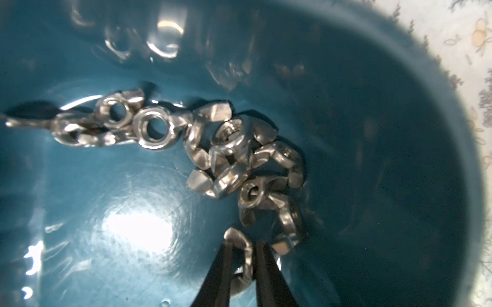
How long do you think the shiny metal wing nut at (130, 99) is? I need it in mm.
22 millimeters
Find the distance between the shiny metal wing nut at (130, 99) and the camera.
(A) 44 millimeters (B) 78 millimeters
(B)
